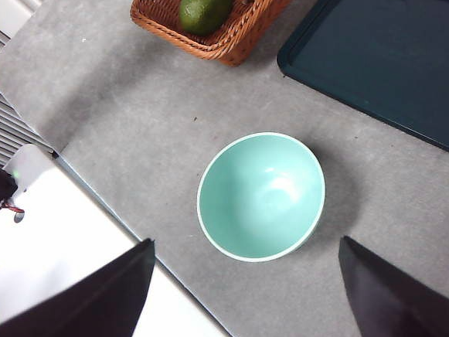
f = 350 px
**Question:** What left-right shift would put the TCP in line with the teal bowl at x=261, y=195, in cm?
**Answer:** 1.6 centimetres to the right

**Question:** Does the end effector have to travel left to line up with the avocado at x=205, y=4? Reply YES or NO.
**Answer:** YES

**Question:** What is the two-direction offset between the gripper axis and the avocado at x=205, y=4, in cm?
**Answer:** 5.0 centimetres to the left and 10.1 centimetres up

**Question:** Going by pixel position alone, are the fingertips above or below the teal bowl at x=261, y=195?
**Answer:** below

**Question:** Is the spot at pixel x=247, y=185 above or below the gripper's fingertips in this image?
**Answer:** above

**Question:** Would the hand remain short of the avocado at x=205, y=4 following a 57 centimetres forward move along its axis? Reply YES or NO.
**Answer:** NO

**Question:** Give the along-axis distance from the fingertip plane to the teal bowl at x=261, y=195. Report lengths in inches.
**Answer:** 9.0 inches

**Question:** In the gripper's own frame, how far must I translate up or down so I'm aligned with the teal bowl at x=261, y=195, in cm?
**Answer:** 9.1 centimetres down

